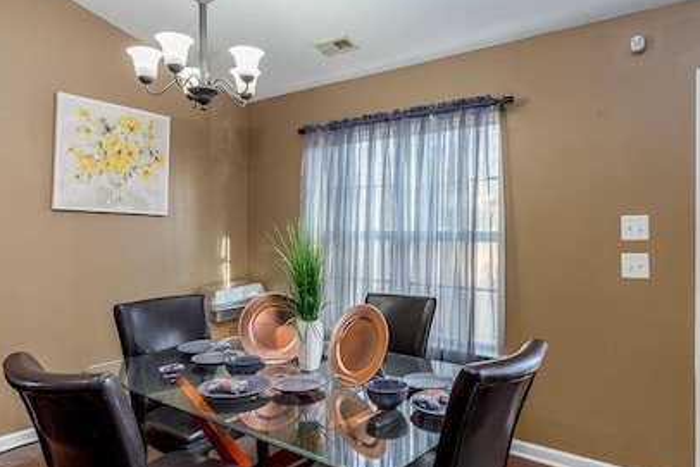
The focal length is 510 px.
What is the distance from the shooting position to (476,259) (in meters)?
3.07

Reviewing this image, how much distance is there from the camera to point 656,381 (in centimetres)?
248

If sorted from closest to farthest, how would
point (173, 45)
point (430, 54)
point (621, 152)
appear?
point (173, 45) < point (621, 152) < point (430, 54)

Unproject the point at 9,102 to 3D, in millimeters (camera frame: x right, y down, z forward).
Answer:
(-2034, -797, 3259)

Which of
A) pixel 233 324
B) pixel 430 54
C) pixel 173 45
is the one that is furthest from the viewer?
pixel 233 324

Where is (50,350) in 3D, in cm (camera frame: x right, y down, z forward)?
(-188, 74, 349)

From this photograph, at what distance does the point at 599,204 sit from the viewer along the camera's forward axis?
264cm

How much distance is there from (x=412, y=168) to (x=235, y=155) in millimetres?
1805

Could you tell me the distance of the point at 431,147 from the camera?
327 cm

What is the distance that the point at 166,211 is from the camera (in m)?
4.00

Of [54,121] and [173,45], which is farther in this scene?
[54,121]

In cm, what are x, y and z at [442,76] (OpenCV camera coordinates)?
(61, -103, 328)

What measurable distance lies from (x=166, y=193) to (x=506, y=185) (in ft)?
8.25

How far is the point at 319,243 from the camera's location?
3943 millimetres

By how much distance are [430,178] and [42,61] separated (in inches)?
101

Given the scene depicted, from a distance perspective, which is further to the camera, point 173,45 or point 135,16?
point 135,16

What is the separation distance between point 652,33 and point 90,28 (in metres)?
3.49

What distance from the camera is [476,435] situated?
1445 mm

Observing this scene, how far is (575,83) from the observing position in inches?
107

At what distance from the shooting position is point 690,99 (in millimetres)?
2340

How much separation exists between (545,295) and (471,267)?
1.51 feet

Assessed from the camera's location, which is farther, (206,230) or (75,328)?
(206,230)

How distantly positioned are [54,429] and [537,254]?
237 cm
